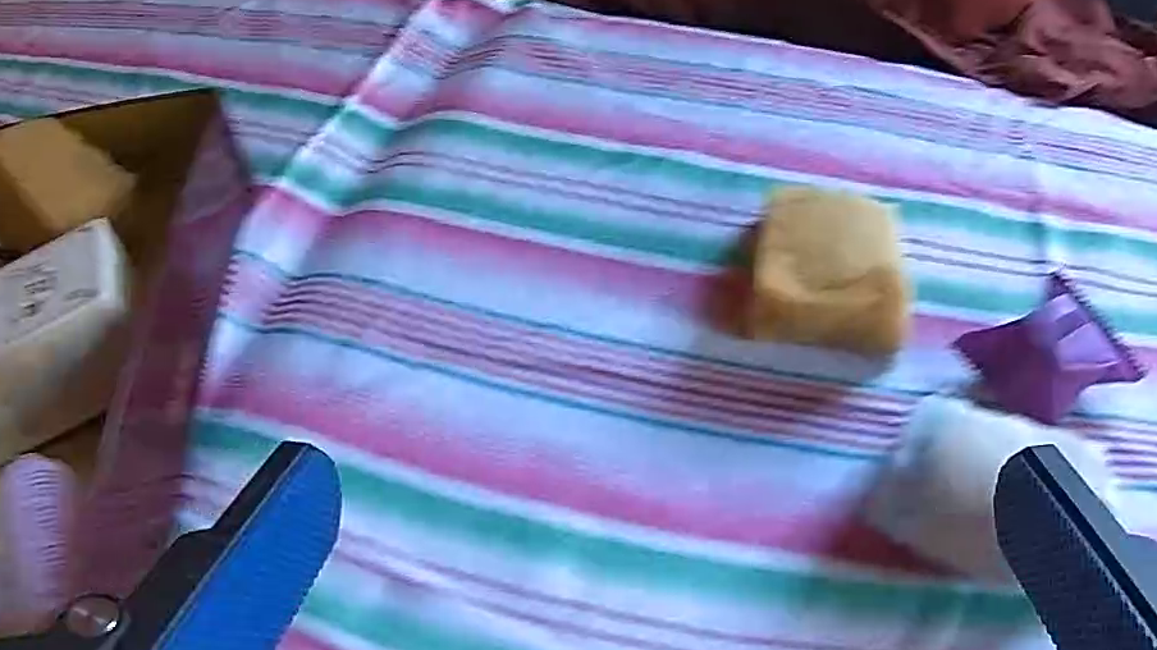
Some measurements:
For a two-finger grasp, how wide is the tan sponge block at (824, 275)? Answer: Around 5.5 cm
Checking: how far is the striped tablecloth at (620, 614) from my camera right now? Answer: Around 21.8 cm
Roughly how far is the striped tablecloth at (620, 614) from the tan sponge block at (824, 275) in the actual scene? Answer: Around 13.6 cm
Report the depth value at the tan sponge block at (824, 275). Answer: Around 27.8 cm
